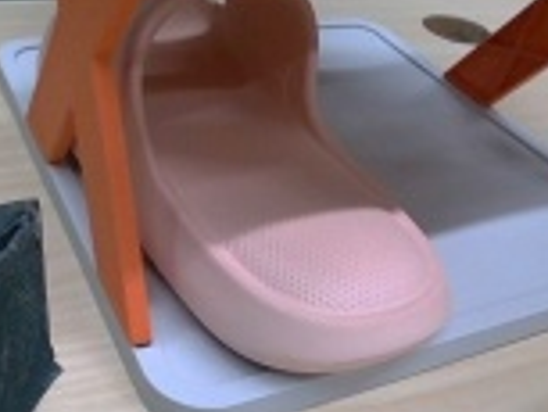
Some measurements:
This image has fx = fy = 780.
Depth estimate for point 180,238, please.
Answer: 10.0 in.
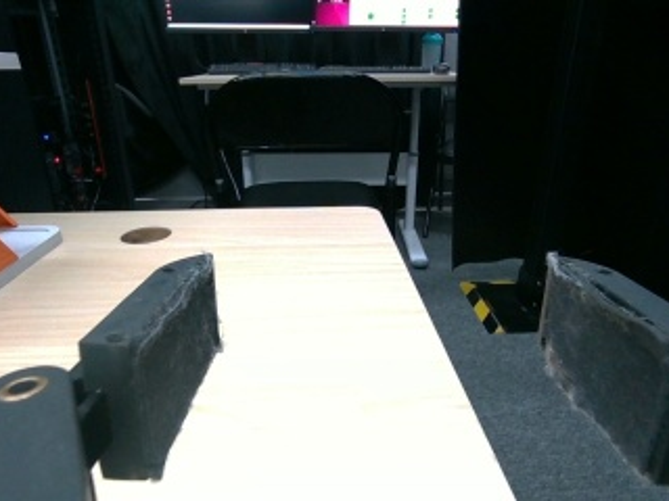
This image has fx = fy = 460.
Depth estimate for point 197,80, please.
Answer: 61.4 in.
